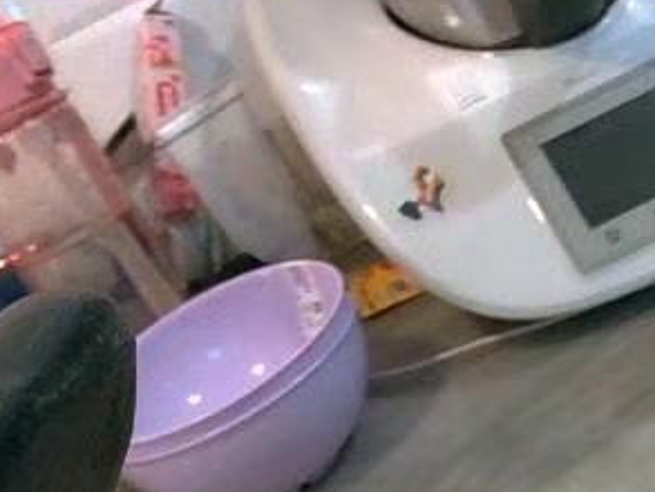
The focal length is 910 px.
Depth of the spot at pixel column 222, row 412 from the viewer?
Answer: 374 mm
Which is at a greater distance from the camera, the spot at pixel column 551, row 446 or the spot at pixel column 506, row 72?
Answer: the spot at pixel column 506, row 72
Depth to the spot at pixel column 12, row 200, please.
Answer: 494 mm
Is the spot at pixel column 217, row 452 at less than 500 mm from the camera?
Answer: yes
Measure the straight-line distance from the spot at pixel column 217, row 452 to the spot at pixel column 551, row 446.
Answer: 139 mm
